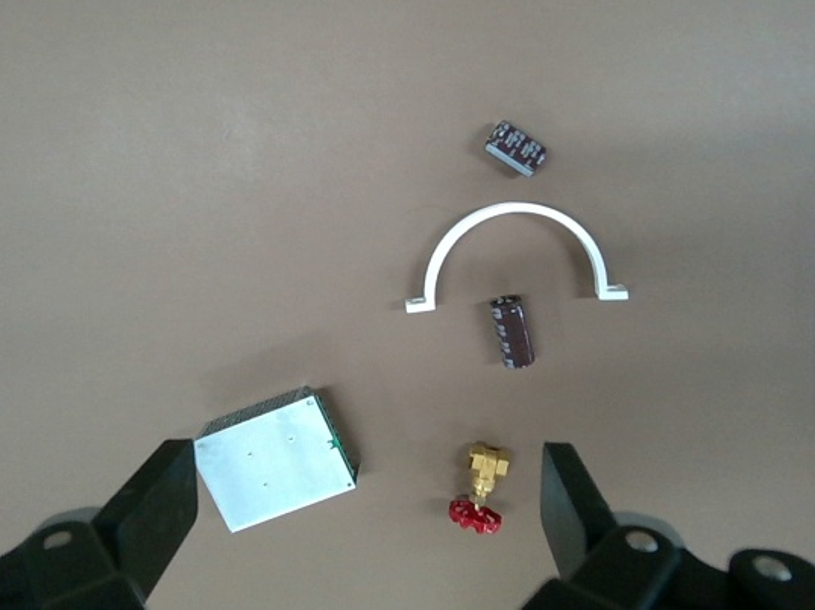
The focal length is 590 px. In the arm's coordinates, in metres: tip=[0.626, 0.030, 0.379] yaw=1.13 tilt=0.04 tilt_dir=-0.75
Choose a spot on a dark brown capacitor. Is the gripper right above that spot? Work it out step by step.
Dark brown capacitor: at (507, 307)
Going straight down, the gripper lands at: (400, 265)
Error right in the picture ≈ 0.095 m
Error up in the picture ≈ -0.036 m
Picture right, in the arm's axes = (cos(yaw), sin(yaw)) = (cos(1.13), sin(1.13)) = (0.427, 0.904)
Picture up, in the arm's axes = (-sin(yaw), cos(yaw)) = (-0.904, 0.427)
Move = error right × picture right + error up × picture up = 0.095 × (0.427, 0.904) + (-0.036) × (-0.904, 0.427) = (0.073, 0.071) m
Target = tip + move = (0.626, 0.030) + (0.073, 0.071) = (0.699, 0.101) m
Length of the move = √(0.073² + 0.071²) = 0.102 m
Lined up (within 0.02 m)? 0.102 ≥ 0.02, so no
